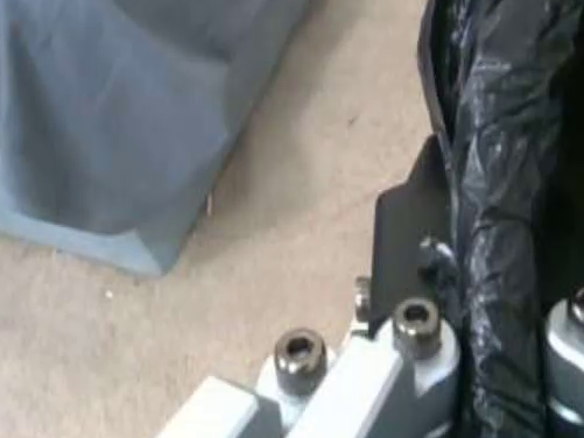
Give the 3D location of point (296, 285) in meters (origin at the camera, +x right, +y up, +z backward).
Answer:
(0.007, -0.050, -0.581)

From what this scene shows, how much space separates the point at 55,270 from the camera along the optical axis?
2.302 feet

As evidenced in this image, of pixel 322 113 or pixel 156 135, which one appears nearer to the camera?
pixel 156 135

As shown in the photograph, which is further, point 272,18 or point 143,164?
point 272,18

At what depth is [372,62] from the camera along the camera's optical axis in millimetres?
707

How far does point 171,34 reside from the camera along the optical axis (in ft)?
1.61

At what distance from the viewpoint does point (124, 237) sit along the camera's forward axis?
2.005 ft

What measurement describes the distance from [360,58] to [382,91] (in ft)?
0.20

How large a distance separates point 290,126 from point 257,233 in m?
0.12

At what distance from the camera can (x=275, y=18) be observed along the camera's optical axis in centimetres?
67.0

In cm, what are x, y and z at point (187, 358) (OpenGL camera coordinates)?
(-9.7, -10.1, -58.2)

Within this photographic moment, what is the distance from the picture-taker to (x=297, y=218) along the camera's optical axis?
0.62m

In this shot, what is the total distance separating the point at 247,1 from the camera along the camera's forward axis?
1.914ft

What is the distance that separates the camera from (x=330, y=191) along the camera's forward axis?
0.63 meters

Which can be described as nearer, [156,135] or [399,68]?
[156,135]

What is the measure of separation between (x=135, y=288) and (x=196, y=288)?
0.07m

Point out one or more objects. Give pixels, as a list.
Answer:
- black liner (501, 145)

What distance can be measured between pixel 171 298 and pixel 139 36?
23.7cm
